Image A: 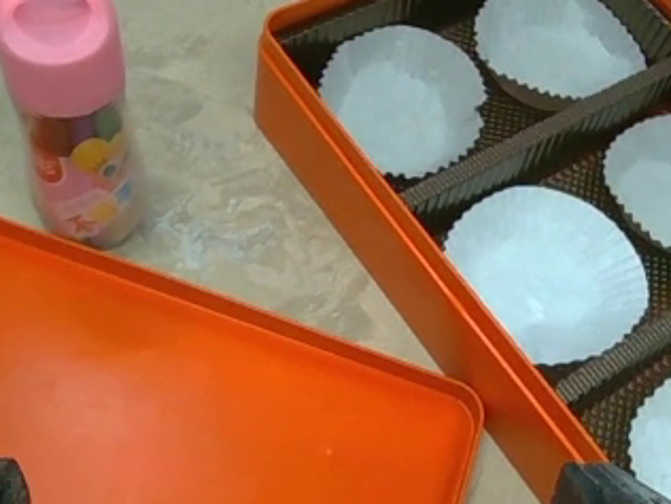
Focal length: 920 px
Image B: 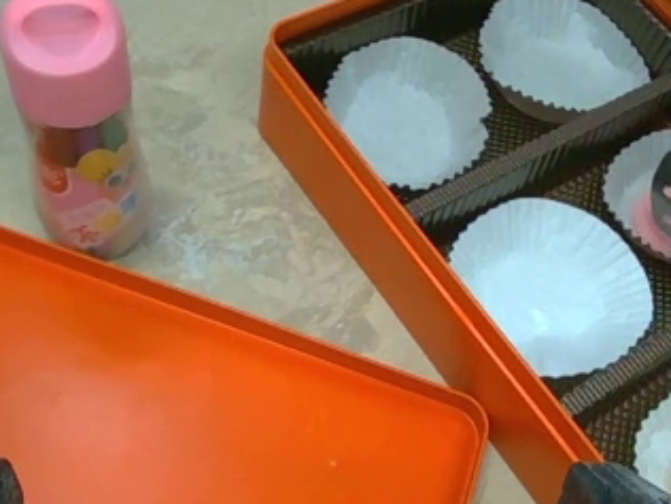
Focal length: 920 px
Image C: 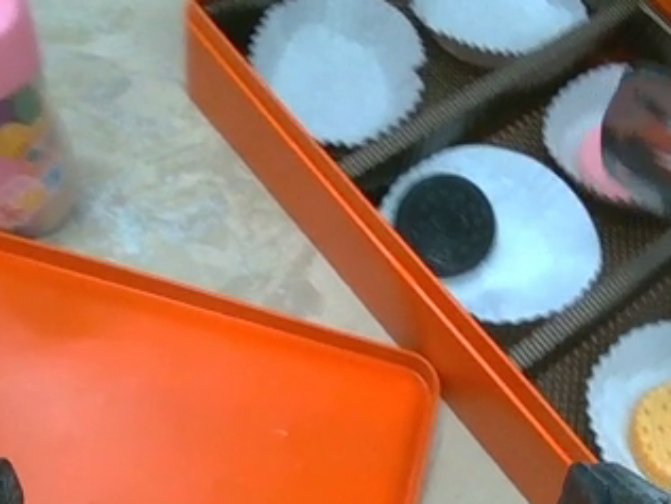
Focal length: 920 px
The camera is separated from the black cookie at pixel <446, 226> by thirty-nine centimetres.
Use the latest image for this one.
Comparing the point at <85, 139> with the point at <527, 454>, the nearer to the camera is the point at <527, 454>.
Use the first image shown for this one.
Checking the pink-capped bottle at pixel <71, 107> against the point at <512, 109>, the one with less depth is the pink-capped bottle at pixel <71, 107>.
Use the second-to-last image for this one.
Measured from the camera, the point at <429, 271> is thirty-seven centimetres away.
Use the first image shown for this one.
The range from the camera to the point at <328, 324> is forty centimetres.
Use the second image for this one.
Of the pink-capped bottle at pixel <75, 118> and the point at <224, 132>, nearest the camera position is the pink-capped bottle at pixel <75, 118>.
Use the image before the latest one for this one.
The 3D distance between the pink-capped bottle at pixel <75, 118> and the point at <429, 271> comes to fifteen centimetres.
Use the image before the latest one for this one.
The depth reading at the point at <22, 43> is thirty-one centimetres.
